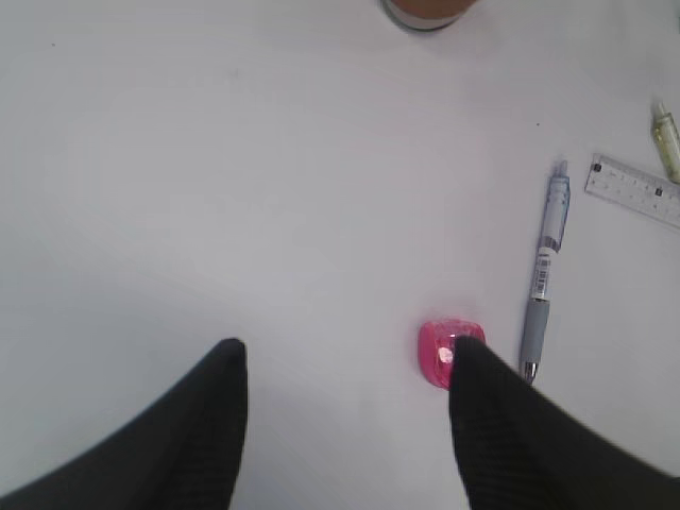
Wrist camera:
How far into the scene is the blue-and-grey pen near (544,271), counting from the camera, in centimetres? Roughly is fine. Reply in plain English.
From the look of it, the blue-and-grey pen near (544,271) is 33 cm from the camera.
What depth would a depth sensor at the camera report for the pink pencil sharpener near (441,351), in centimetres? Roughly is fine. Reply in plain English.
From the viewpoint of this photo, the pink pencil sharpener near (441,351) is 30 cm away.
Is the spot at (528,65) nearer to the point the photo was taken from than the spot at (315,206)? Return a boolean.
false
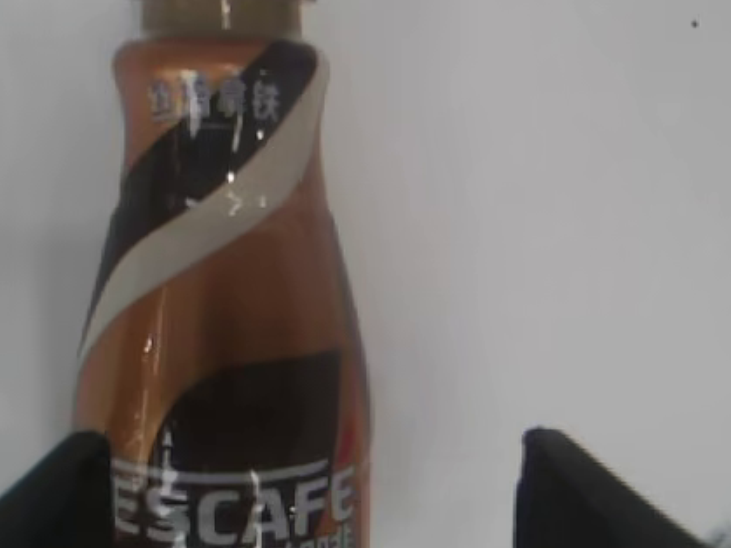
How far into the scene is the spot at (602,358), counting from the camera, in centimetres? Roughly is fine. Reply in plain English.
From the look of it, the spot at (602,358) is 23 cm from the camera.
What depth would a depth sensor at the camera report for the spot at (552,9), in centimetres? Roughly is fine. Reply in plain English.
From the viewpoint of this photo, the spot at (552,9) is 20 cm away.
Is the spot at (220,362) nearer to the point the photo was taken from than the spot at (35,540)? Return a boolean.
false
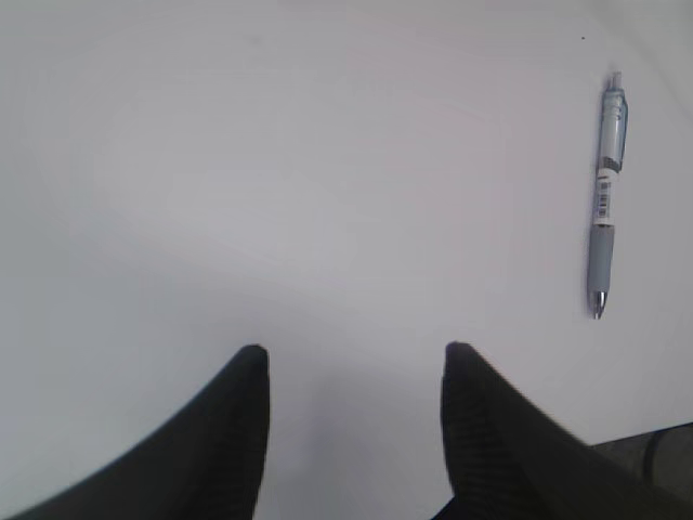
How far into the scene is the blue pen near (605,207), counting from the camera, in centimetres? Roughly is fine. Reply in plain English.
From the look of it, the blue pen near (605,207) is 31 cm from the camera.
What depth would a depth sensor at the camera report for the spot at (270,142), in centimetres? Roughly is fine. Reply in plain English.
From the viewpoint of this photo, the spot at (270,142) is 30 cm away.
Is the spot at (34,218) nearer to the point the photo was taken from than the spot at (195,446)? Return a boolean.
false
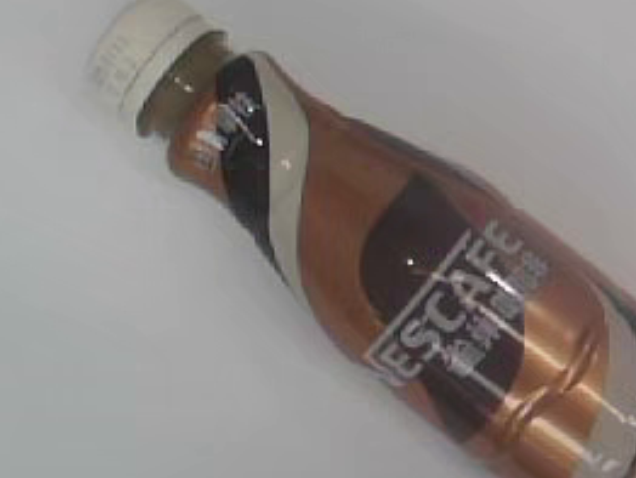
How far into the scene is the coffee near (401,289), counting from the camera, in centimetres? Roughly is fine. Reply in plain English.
From the look of it, the coffee near (401,289) is 28 cm from the camera.
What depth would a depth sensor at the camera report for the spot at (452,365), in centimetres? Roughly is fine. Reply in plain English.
From the viewpoint of this photo, the spot at (452,365) is 28 cm away.
